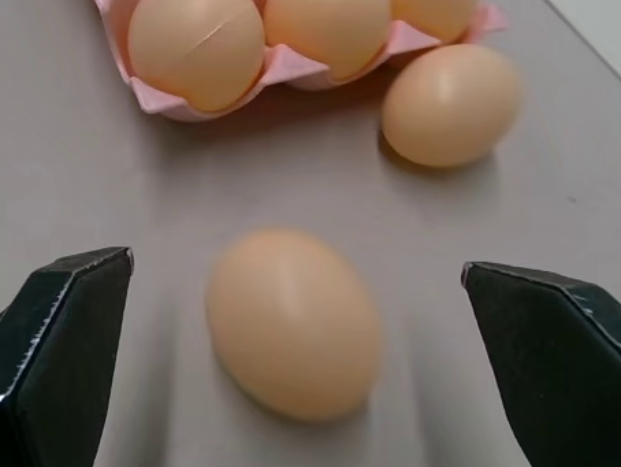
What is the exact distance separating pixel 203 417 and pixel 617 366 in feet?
0.293

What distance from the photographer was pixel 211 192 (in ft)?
0.525

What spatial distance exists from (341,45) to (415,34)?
3.1 centimetres

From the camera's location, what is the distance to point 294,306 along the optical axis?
0.111m

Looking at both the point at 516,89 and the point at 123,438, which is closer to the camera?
the point at 123,438

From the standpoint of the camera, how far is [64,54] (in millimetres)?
172

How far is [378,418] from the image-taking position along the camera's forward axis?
5.33 inches

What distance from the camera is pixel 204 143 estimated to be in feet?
0.555

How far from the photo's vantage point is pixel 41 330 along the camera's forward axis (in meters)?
0.061

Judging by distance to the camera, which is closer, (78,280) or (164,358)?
(78,280)

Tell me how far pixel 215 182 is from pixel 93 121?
0.140ft

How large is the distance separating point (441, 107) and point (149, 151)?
8.9 cm

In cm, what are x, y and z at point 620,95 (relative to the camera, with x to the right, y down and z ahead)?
(12.9, -5.8, 23.6)

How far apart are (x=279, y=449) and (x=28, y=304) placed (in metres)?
0.080

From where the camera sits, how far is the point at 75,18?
0.594ft

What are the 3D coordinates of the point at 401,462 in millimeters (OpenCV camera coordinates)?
(22, 55, 131)

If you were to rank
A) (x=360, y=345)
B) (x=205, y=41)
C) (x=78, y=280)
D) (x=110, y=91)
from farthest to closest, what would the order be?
(x=110, y=91), (x=205, y=41), (x=360, y=345), (x=78, y=280)

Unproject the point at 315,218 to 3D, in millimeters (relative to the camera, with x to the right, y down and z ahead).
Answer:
(1, -5, 164)

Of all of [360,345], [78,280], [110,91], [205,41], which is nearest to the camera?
[78,280]

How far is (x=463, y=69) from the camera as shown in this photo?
16.9cm

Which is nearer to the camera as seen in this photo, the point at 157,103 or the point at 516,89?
the point at 157,103

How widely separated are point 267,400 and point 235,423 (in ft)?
0.041

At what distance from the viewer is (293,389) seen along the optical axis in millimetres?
114
